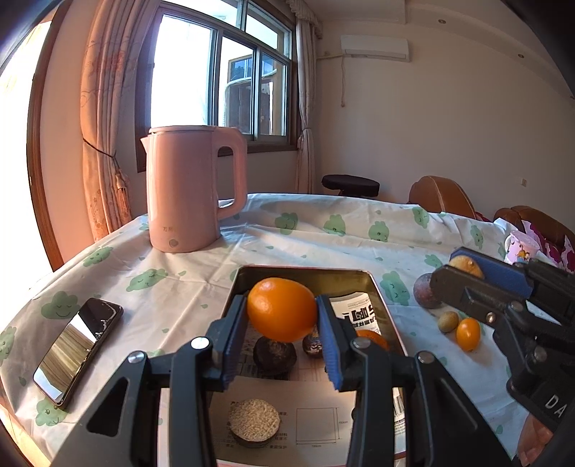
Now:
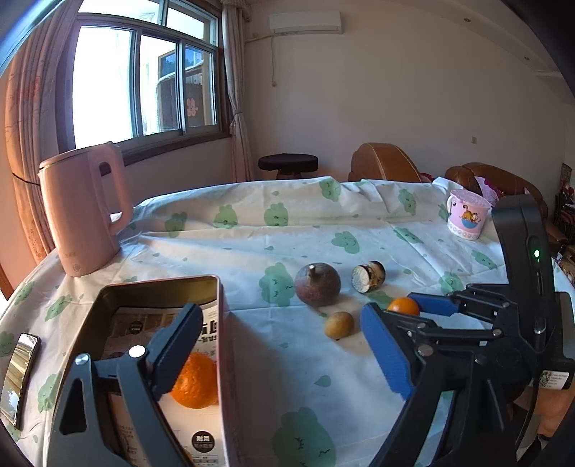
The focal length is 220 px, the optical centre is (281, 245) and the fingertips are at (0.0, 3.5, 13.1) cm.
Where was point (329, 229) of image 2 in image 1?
[420, 251]
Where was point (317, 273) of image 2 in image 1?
[436, 280]
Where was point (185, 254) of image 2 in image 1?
[304, 251]
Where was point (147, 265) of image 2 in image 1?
[263, 255]
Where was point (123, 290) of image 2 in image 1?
[261, 272]
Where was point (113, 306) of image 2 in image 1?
[243, 286]
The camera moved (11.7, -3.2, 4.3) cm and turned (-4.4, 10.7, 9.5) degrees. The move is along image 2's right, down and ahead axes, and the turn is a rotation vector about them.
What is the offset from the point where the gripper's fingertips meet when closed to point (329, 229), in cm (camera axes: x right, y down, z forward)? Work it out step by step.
In image 1: (420, 251)
Lens distortion: too large to triangulate
Estimated depth ≈ 37.8 cm
Right of the camera ≈ 8.4 cm
Down from the camera ≈ -2.8 cm
From the fingertips = (right, down, depth) − fingertips = (8.4, -2.8, 37.8) − (0.0, 3.5, 13.1) = (8.4, -6.3, 24.7) cm
Would closing now pinch that exact spot? no
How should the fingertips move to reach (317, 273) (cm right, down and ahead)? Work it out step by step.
In image 1: (436, 280)
Lens distortion: too large to triangulate
Estimated depth ≈ 21.4 cm
Right of the camera = (x − centre x) × depth / focal length = (317 − 281) × 21.4 / 220 = 3.5 cm
Down from the camera = (y − centre y) × depth / focal length = (273 − 245) × 21.4 / 220 = 2.7 cm
From the fingertips = (right, down, depth) − fingertips = (3.5, 2.7, 21.4) − (0.0, 3.5, 13.1) = (3.5, -0.8, 8.3) cm
Would closing now pinch that exact spot? no
